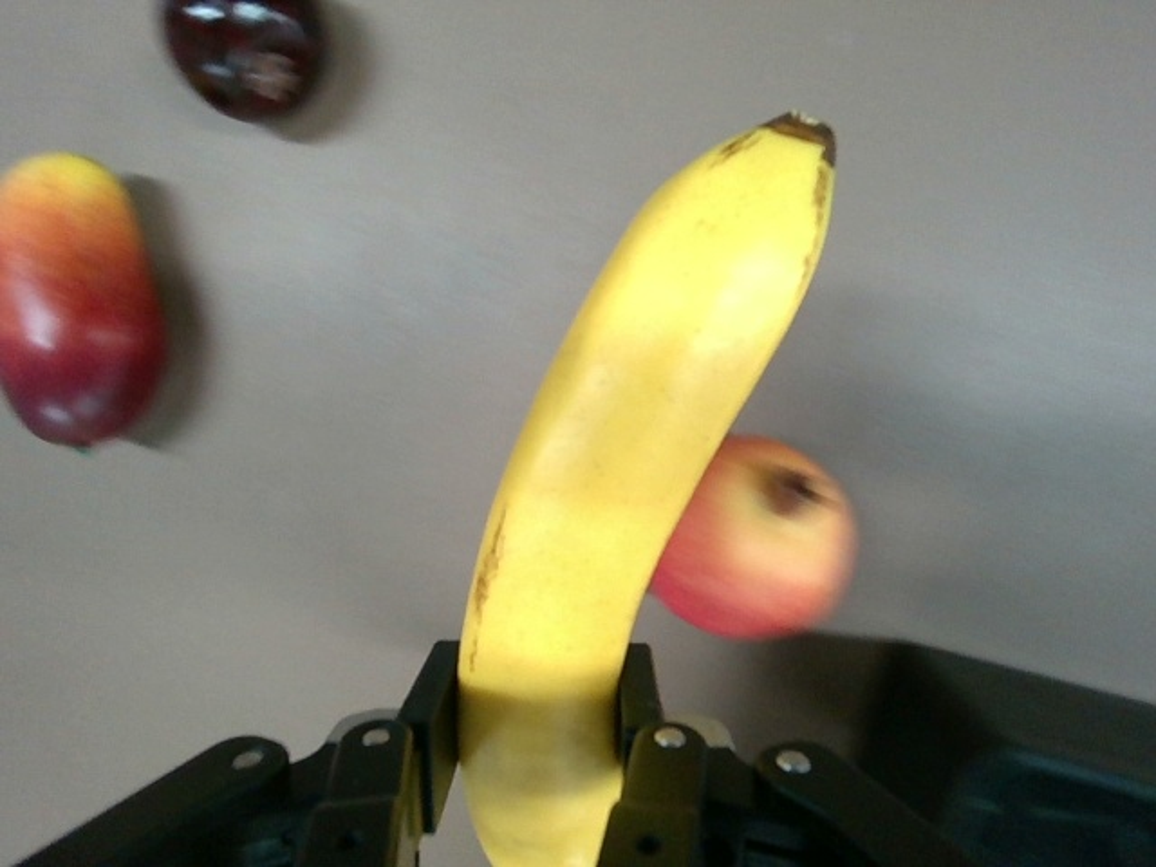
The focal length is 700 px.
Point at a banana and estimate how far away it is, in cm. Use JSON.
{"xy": [683, 316], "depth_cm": 11.7}
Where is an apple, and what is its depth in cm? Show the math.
Location: (755, 564)
Edges: (719, 635), (812, 459)
Apparent size = √((812 - 719)² + (635 - 459)²) = 199 px
Physical size ≈ 7.4 cm
Distance = focal length · physical size / apparent size = 700 · 7.4 / 199 = 26.0 cm
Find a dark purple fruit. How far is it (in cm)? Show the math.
Location: (250, 55)
Edges: (174, 60), (322, 60)
Apparent size = 322 - 174 = 148 px
Physical size ≈ 5.3 cm
Distance = focal length · physical size / apparent size = 700 · 5.3 / 148 = 25.1 cm
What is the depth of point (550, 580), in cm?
12.7
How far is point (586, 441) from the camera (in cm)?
12.2
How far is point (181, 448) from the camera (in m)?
0.335
